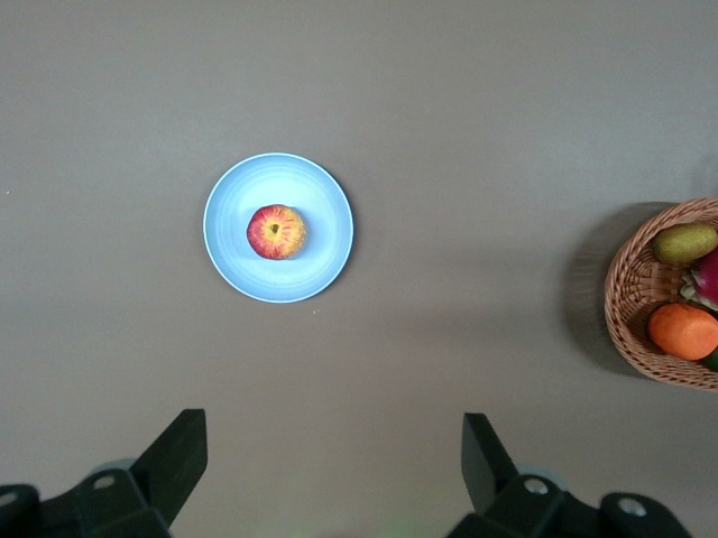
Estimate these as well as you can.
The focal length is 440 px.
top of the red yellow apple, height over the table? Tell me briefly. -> Its top is 6.5cm up.
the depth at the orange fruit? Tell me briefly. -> 54.1cm from the camera.
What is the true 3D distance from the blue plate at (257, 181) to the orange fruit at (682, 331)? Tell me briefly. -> About 57.7cm, straight-line.
